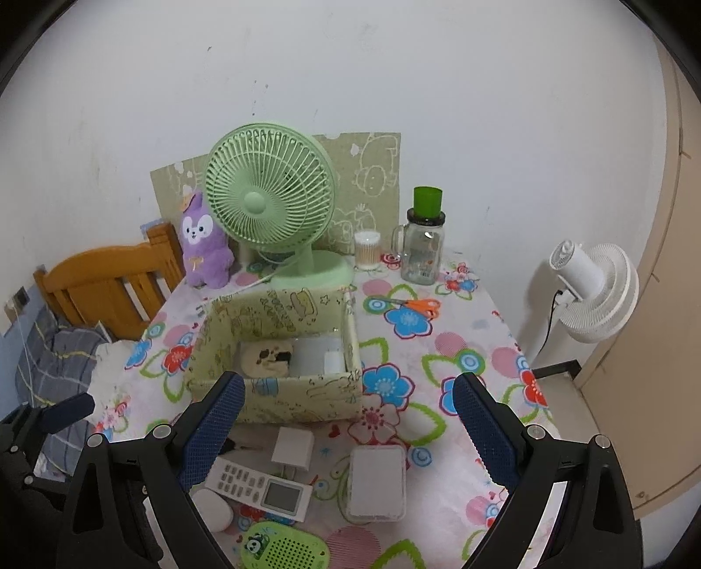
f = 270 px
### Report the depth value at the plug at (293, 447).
about 10.6in

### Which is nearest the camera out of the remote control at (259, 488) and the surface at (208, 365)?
the remote control at (259, 488)

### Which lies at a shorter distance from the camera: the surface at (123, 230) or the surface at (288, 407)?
the surface at (288, 407)

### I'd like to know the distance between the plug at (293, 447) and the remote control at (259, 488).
about 2.6in

